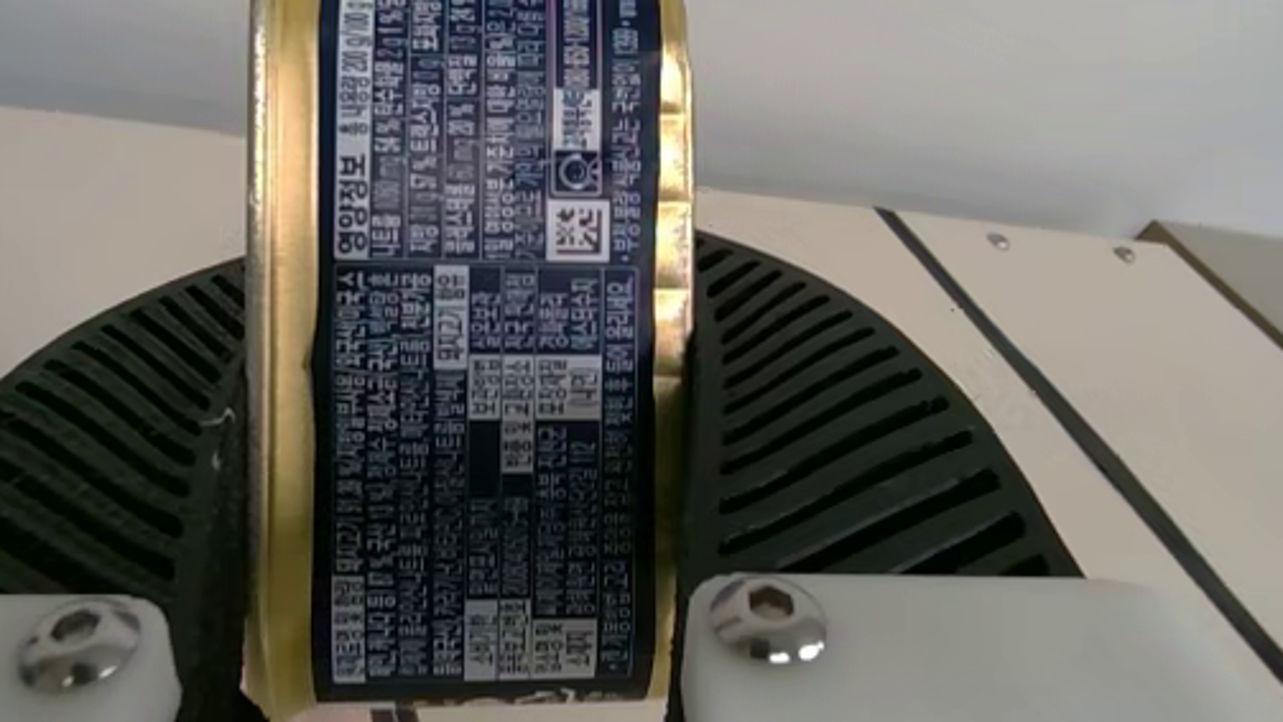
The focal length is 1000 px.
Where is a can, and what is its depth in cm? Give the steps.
Position in the image: (470, 241)
Opposite edges: (248, 325), (689, 325)
Size in the image = 689 - 248 = 441 px
Actual size ≈ 4.6 cm
Distance from the camera = focal length * actual size / size in the image = 1000 * 4.6 / 441 = 10.4 cm
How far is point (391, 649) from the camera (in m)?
0.10
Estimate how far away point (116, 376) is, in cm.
10.1
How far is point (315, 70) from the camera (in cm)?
10.3
